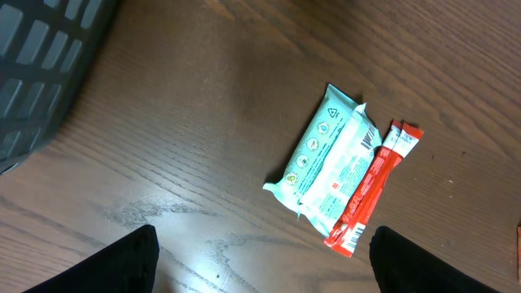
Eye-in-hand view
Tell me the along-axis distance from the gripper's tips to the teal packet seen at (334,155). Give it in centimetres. About 15.4 centimetres.
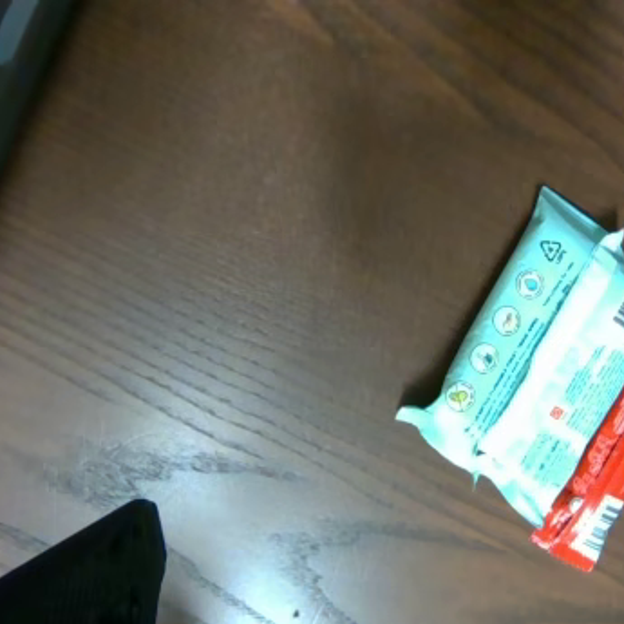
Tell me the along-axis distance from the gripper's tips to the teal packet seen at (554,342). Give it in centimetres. About 15.4 centimetres.
